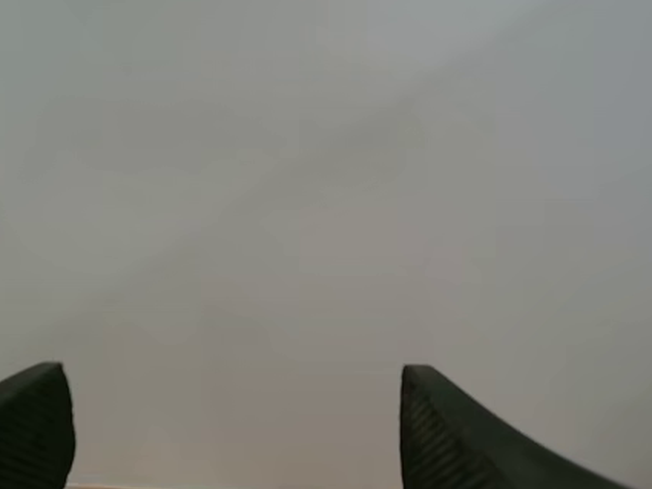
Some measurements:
[request] Relative to the surface at (143, 51), how far back does the surface at (628, 200) sit?
a. 2.6cm b. 4.2cm
[reply] b. 4.2cm
[request] Please compute the straight-line distance between the surface at (378, 166) and the surface at (414, 105).
a. 3.5cm b. 2.3cm c. 1.5cm d. 5.2cm
[reply] a. 3.5cm
[request] How far is the surface at (376, 49) from me, looking through this camera?
a. 12.6cm b. 24.7cm
[reply] b. 24.7cm
[request] What's the camera depth reading for the surface at (407, 157)?
a. 39.5cm b. 27.8cm
[reply] b. 27.8cm
